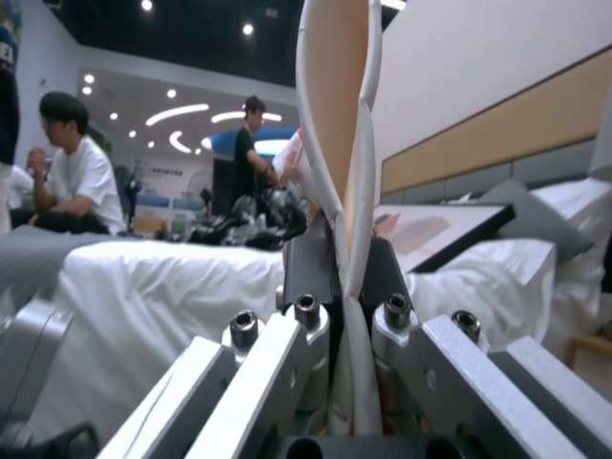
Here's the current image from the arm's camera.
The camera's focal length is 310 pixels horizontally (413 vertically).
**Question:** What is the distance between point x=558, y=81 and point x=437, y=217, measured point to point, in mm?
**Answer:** 641 millimetres

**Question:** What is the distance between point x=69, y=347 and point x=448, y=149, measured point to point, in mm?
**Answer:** 1766 millimetres

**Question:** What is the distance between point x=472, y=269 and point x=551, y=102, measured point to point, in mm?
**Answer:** 848 millimetres

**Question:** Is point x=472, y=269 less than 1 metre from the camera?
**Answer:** yes

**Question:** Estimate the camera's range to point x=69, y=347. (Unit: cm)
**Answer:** 52.4 centimetres

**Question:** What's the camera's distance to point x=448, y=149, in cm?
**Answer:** 172.9 centimetres

